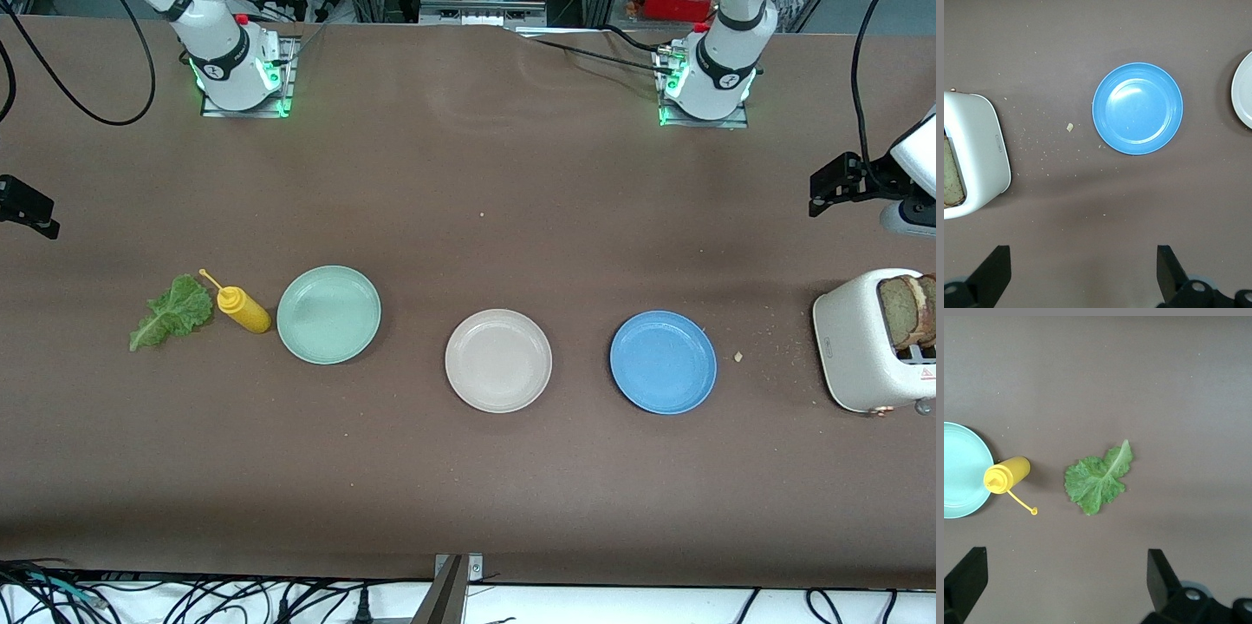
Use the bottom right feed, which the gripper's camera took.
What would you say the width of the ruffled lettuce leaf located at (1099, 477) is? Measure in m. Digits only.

0.100

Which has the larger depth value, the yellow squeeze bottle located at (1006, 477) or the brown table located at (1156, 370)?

brown table

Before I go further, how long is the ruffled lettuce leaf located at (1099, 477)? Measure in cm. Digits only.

14.4

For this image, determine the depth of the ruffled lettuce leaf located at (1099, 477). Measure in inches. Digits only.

21.9

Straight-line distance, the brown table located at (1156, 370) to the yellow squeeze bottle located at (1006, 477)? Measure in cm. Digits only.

35.7

